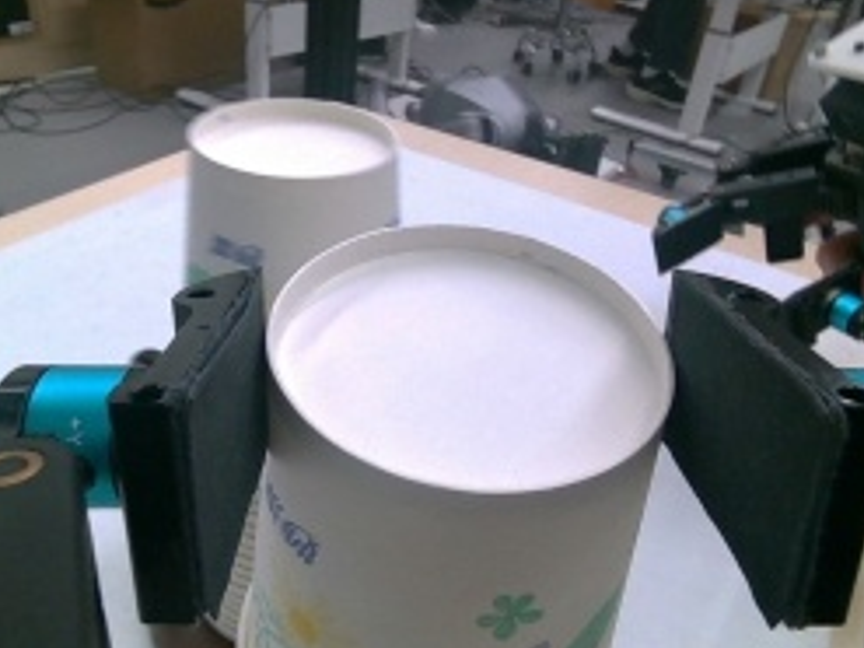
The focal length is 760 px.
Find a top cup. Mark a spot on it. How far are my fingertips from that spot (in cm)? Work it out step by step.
Where the fingertips would meet: at (463, 368), depth ≈ 11.4 cm
Top cup: at (292, 169), depth ≈ 17.7 cm
Forward = object depth − fingertip depth = 17.7 − 11.4 = 6.3 cm
Right of the fingertips ≈ -3.4 cm
Down from the fingertips ≈ -4.2 cm
Distance = √(forward² + right² + down²) = √(6.3² + (-3.4)² + (-4.2)²) = 8.3 cm
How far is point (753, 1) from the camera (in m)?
2.983
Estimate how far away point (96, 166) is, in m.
2.081
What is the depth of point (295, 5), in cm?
227.8
